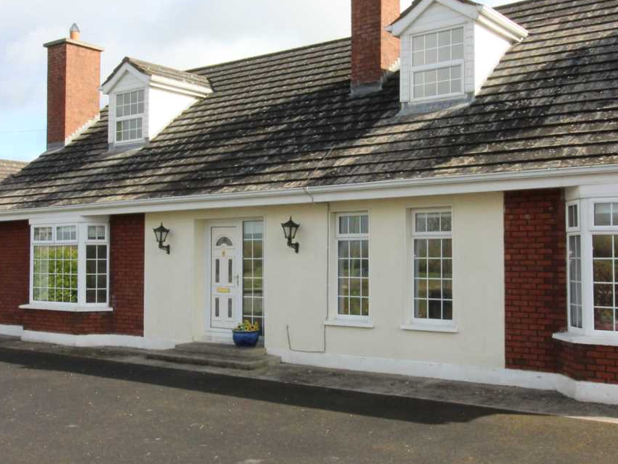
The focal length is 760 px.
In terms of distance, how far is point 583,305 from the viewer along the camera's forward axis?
32.3 feet

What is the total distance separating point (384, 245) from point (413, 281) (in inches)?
29.2

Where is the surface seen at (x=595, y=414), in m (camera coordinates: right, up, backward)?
(3.44, -2.19, -9.00)

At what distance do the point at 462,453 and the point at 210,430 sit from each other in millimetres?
2917

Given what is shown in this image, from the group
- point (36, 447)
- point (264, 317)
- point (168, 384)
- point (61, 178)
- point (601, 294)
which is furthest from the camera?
point (61, 178)

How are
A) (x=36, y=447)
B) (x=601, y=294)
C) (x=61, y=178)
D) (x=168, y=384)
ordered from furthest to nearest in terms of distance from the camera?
(x=61, y=178) > (x=168, y=384) > (x=601, y=294) > (x=36, y=447)

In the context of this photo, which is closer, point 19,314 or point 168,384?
point 168,384

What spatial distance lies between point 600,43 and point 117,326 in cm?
1077

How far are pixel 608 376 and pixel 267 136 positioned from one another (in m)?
7.99

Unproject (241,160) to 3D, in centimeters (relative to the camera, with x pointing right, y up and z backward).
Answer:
(-127, 136, -1452)

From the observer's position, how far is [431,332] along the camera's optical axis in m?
11.6

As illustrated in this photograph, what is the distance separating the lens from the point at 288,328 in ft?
43.7

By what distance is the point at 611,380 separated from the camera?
9538 mm

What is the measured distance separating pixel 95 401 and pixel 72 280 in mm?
6743

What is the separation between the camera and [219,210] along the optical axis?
14231 mm

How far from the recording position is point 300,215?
1320cm

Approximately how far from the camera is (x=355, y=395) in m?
10.6

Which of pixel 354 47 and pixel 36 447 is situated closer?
pixel 36 447

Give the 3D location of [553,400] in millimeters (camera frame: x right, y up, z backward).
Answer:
(3200, -2204, -9833)

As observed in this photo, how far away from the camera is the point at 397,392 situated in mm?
10625

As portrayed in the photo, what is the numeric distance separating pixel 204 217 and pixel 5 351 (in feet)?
16.7

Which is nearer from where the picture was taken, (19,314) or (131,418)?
(131,418)

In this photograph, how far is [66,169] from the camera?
18220 millimetres
